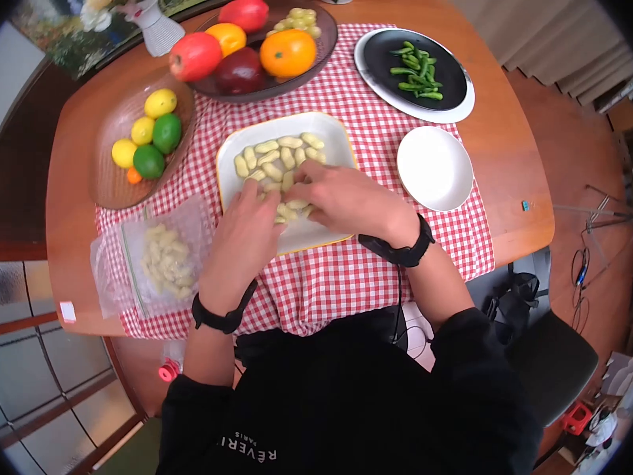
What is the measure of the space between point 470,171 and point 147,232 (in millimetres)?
556

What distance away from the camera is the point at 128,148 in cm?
31.8

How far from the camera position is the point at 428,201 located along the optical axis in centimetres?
34.3

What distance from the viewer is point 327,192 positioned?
261 millimetres

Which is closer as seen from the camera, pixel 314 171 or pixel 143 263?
pixel 314 171

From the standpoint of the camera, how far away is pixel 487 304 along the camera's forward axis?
0.661 m

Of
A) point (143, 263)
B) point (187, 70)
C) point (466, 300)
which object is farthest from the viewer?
point (143, 263)

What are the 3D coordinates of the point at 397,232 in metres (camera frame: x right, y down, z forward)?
(0.089, -0.005, 0.256)

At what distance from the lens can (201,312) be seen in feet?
0.794

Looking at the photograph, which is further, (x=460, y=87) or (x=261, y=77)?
(x=460, y=87)

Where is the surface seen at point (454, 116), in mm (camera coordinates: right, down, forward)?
(259, -226, 359)

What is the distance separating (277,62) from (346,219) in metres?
0.214

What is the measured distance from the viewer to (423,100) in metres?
0.356

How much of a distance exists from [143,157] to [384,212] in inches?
15.47

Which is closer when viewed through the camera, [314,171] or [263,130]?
[314,171]

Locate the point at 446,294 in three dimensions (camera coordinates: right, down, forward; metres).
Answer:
(0.182, 0.080, 0.298)

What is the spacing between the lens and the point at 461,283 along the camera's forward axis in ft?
1.017

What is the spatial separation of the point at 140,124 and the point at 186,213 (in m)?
0.194

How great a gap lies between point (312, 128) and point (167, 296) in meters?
0.373

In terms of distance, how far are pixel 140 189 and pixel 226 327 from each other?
1.029 feet

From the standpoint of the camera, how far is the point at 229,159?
34.3 cm

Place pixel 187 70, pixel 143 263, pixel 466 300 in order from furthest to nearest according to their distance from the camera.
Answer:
pixel 143 263 → pixel 466 300 → pixel 187 70

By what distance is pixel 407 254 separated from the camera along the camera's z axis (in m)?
0.269
